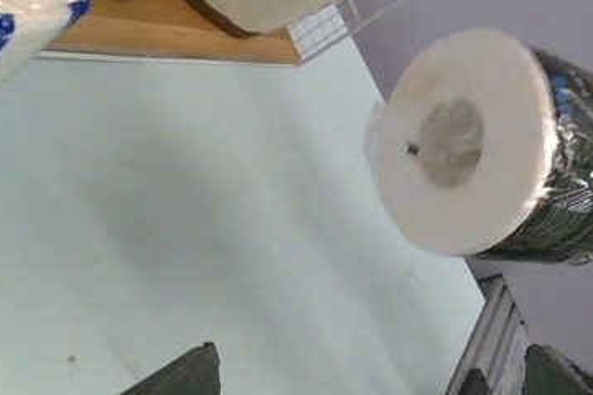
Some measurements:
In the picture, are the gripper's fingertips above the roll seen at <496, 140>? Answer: no
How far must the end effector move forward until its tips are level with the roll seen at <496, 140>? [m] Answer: ~0.13 m
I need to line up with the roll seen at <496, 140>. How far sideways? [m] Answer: right 0.05 m
